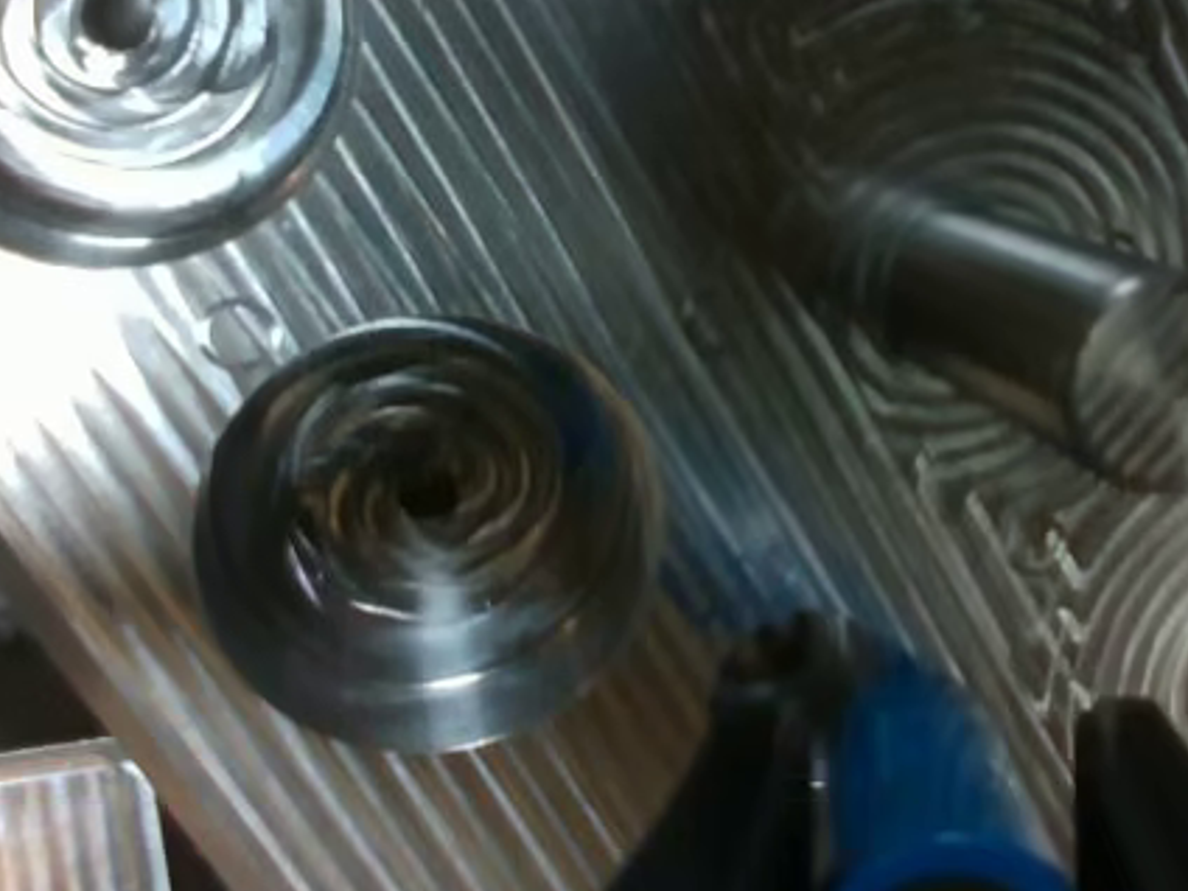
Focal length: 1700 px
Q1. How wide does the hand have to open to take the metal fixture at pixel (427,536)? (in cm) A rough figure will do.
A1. 4 cm.

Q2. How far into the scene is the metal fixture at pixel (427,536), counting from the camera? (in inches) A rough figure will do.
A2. 6 in.

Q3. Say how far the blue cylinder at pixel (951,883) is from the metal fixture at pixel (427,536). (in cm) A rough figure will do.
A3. 9 cm.

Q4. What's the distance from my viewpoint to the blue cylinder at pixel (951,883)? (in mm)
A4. 91 mm.

